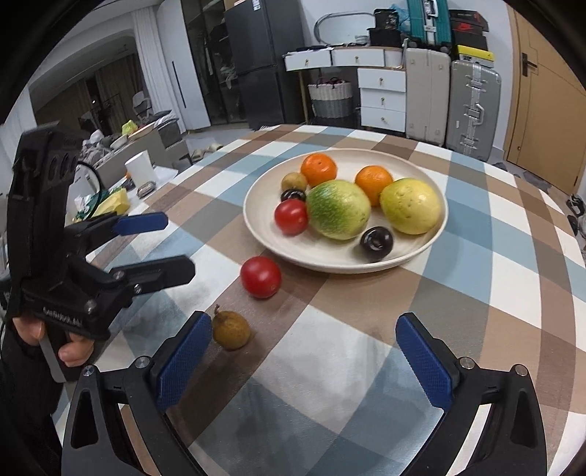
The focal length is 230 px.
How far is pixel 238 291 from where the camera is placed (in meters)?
0.191

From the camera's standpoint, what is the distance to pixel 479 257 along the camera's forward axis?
17.5cm

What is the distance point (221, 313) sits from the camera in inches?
5.87

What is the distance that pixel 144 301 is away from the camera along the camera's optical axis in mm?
193

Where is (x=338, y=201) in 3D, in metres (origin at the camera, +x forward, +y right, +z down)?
(0.176, 0.028, -0.041)

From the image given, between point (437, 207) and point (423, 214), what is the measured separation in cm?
1.8

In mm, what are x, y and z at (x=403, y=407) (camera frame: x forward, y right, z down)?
(109, 64, 99)

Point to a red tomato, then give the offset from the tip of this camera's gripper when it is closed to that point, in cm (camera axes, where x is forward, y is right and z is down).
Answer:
(291,216), offset (7.6, -1.2, -7.0)

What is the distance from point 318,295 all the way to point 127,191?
97.0cm

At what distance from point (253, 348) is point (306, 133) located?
1.520ft

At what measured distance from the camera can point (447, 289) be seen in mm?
161

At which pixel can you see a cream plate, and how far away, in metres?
(322, 256), 0.202 metres

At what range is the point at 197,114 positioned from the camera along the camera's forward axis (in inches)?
104.55

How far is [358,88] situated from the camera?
1583 mm

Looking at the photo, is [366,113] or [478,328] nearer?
[478,328]

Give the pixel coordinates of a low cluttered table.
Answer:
(121, 183)

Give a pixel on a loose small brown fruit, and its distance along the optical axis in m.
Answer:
(230, 329), 0.141 m

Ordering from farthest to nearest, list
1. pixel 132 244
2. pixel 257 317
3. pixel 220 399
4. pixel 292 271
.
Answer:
pixel 132 244, pixel 292 271, pixel 257 317, pixel 220 399

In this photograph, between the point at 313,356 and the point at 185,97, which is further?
the point at 185,97

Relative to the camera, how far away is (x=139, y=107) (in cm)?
275.6

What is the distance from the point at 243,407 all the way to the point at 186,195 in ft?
1.089
